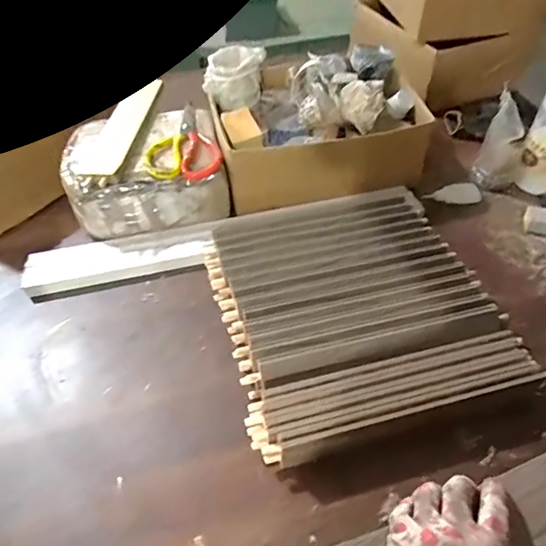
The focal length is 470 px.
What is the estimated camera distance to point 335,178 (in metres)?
0.731

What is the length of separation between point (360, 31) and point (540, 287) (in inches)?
24.11

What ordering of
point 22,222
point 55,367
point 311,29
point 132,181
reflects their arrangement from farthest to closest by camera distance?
point 311,29
point 22,222
point 132,181
point 55,367

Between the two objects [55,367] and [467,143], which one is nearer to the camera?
[55,367]

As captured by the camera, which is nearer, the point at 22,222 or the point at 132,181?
the point at 132,181

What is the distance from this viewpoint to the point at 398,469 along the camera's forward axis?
0.515 meters

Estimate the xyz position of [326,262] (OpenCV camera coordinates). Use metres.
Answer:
(0.071, -0.015, 0.621)

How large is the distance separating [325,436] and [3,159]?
58.7 centimetres

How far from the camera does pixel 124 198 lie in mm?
638

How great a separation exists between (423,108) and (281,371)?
451 millimetres

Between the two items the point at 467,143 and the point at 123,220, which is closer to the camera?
the point at 123,220

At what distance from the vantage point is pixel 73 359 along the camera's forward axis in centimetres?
56.5

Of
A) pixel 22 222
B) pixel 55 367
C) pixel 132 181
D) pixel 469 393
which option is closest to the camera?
pixel 469 393

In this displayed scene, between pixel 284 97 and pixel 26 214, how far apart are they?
1.480 ft

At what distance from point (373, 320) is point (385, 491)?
0.608 ft

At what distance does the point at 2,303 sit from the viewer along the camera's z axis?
0.602 metres

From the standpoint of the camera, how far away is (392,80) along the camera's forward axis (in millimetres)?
769

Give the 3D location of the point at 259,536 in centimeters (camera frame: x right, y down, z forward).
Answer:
(-1.2, 24.5, 43.5)

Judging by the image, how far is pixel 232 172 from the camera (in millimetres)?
670

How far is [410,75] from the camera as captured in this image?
85.8cm

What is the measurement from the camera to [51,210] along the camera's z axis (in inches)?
29.71

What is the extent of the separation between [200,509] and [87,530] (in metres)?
0.106

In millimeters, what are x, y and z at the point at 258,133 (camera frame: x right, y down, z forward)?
(-21, -202, 676)
